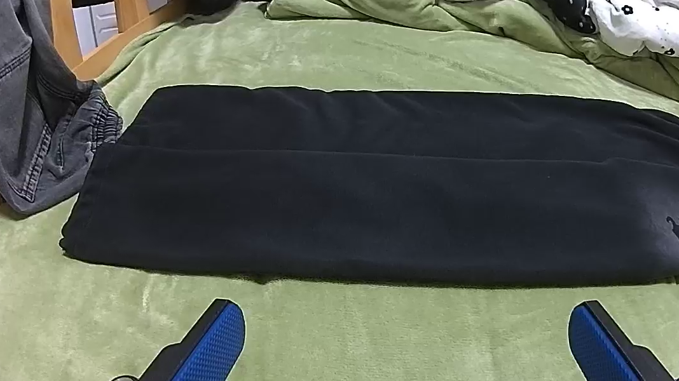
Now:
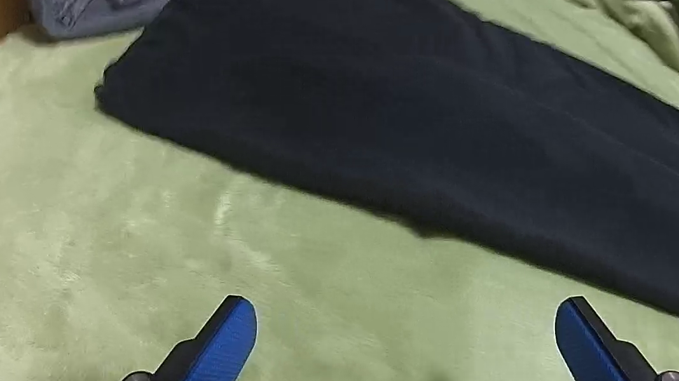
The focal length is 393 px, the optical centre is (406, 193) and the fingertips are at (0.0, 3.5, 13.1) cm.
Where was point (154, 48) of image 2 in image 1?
[87, 207]
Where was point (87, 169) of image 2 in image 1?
[66, 292]
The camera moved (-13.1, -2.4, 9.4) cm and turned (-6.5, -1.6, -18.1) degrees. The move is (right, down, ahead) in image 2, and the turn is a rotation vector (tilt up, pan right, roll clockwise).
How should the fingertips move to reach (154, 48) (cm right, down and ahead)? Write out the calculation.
Same point in image 1: (87, 207)
Lens distortion: too large to triangulate
Estimated depth ≈ 20.1 cm
Right of the camera ≈ -16.1 cm
Down from the camera ≈ -9.3 cm
Offset = (right, down, depth) - fingertips = (-16.1, -9.3, 20.1) - (0.0, 3.5, 13.1) = (-16.1, -12.8, 7.0) cm
Is that point where the fingertips would close? no
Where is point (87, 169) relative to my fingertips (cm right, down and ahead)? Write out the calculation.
Same point in image 1: (66, 292)
Lens distortion: large, but it has little effect on this depth
Without the rotation = (66, 292) rotated by (6.5, 1.6, 18.1) degrees = (80, 140)
Parallax in y = 140 - 169 = -29 px
Pixels from centre = 140 - 193 = -53 px
Depth = (focal length · move down - pixels from centre · move ahead) / parallax = (393 · (-2.4) - (-53) · 9.4) / (-29) = (-943.2 - (-498.2)) / (-29) = -445 / (-29) = 15.3 cm
Right of the camera ≈ -16.5 cm
Down from the camera ≈ -1.2 cm
Offset = (right, down, depth) - fingertips = (-16.5, -1.2, 15.3) - (0.0, 3.5, 13.1) = (-16.5, -4.7, 2.2) cm
Is that point where the fingertips would close? no
